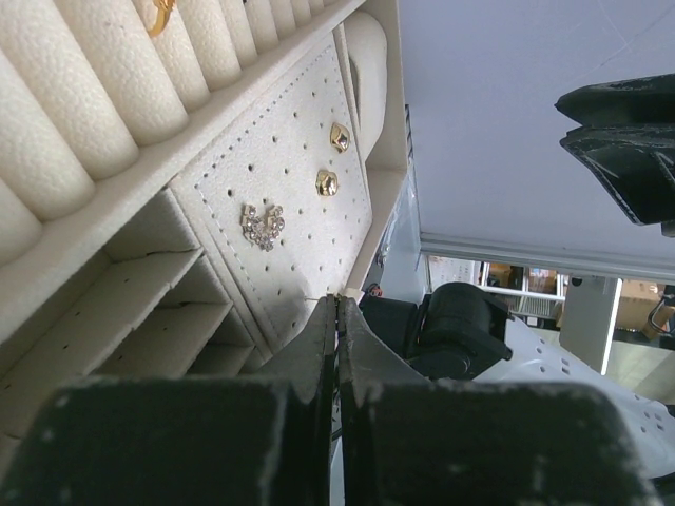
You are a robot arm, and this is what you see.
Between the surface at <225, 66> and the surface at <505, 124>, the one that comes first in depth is the surface at <225, 66>.
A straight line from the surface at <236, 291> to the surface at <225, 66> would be 2.4 inches long.
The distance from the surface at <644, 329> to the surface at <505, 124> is 169.4 inches.
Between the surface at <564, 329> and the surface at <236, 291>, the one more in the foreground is the surface at <236, 291>.
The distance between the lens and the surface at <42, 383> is 3.2 inches.
